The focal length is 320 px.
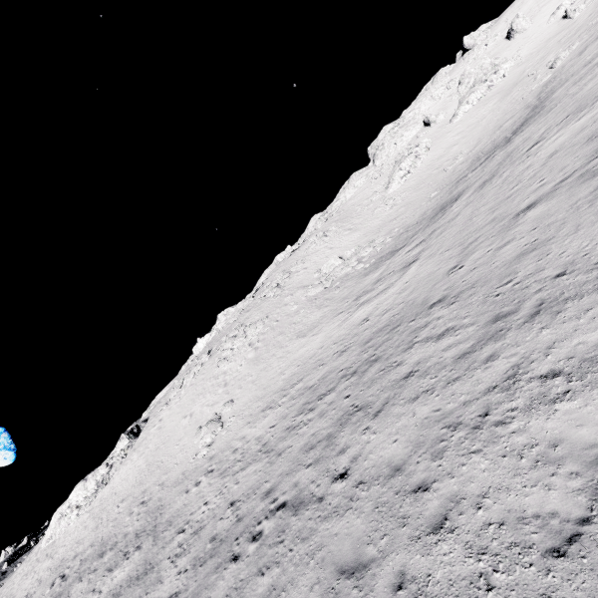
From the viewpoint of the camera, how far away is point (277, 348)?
30.0 metres

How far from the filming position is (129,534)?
22210 millimetres

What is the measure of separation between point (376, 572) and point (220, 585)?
695cm

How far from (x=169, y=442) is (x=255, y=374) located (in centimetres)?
1123

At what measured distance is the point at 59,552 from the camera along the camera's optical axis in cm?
3068

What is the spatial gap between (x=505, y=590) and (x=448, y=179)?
3844 centimetres

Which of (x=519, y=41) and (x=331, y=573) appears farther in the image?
(x=519, y=41)

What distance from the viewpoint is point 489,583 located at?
5.08 meters

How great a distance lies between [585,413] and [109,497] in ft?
131

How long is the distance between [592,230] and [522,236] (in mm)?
3140

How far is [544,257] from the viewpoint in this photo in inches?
440

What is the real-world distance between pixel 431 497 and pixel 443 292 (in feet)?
32.9

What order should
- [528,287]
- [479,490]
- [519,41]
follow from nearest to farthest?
[479,490] → [528,287] → [519,41]

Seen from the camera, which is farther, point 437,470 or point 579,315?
point 579,315

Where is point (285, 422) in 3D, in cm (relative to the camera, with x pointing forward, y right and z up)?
(1789, -74, -690)

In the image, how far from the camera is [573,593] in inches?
169

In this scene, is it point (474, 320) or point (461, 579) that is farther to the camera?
point (474, 320)

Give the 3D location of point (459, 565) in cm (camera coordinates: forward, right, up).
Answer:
(559, 284, -470)

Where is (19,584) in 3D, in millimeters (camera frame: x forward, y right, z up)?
(32895, -28323, -28964)

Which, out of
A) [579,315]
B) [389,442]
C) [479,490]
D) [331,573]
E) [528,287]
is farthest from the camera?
[528,287]

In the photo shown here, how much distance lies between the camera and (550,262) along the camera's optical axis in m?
10.7

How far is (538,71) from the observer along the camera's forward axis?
39.1m

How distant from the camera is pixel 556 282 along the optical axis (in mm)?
9683
